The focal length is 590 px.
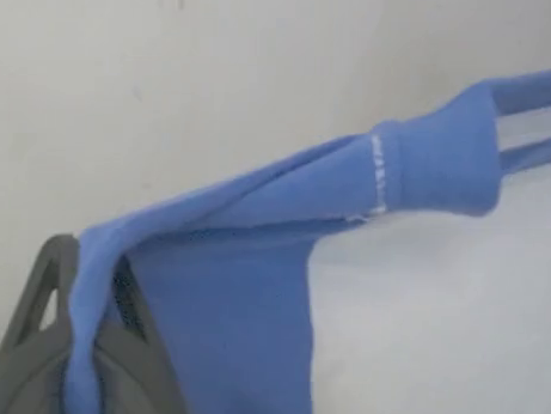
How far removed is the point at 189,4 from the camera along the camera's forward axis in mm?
393

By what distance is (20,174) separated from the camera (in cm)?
39.9

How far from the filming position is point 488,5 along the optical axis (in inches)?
21.70

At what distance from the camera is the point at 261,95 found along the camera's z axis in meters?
0.476

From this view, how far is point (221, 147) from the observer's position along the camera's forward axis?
0.486 meters

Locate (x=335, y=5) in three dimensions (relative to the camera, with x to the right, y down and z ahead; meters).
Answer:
(0.043, -0.150, 0.462)

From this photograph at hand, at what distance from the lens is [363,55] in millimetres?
509

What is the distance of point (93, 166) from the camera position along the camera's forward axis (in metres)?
0.430

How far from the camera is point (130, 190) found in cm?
46.3

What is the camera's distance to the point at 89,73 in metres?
0.382
